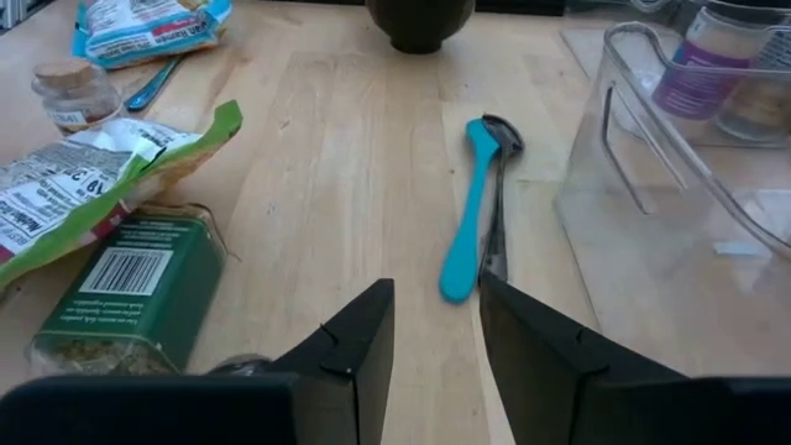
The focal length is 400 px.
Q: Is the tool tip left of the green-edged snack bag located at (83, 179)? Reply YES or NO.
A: NO
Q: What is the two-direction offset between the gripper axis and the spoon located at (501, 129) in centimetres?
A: Right 6.9 cm, up 1.7 cm
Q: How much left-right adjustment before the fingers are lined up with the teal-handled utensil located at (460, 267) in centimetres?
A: Right 2.4 cm
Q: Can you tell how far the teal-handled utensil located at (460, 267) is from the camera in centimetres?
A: About 22.3 cm
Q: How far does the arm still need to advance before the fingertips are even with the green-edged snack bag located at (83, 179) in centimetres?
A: About 6.4 cm
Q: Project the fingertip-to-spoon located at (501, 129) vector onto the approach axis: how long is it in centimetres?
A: About 21.9 cm
